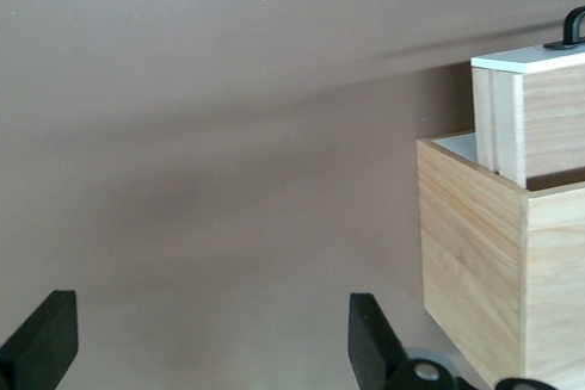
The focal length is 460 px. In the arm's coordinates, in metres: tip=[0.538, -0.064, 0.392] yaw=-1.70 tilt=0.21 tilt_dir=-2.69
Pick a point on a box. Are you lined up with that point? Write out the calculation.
Box: at (522, 265)
Spot straight below the gripper: (195, 93)
Gap right in the image ~ 0.292 m
Gap up in the image ~ -0.138 m
Image right, in the arm's axes = (cos(yaw), sin(yaw)) = (cos(-1.70), sin(-1.70)) = (-0.129, -0.992)
Image up, in the arm's axes = (-sin(yaw), cos(yaw)) = (0.992, -0.129)
Move = gap right * image right + gap up * image up = 0.292 * (-0.129, -0.992) + (-0.138) * (0.992, -0.129) = (-0.175, -0.272) m
Goal = tip + move = (0.538, -0.064) + (-0.175, -0.272) = (0.363, -0.336) m
Length of the move = sqrt((-0.175)**2 + (-0.272)**2) = 0.323 m
Lined up (within 0.02 m)? 0.323 >= 0.02, so no
